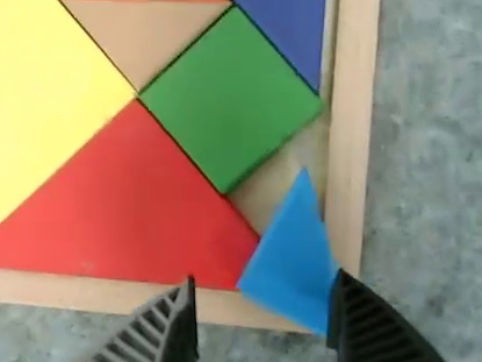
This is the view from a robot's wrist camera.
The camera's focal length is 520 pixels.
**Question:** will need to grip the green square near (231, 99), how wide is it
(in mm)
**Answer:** Roughly 38 mm.

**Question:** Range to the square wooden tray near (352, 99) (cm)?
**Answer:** Roughly 14.5 cm.

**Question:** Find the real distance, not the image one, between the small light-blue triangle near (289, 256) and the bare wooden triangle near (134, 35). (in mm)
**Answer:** Roughly 78 mm.

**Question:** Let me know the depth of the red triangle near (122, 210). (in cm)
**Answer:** Roughly 16.0 cm.

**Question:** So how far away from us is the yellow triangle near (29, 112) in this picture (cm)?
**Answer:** Roughly 16.2 cm.

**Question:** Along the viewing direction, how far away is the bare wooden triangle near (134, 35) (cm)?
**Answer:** Roughly 15.3 cm.

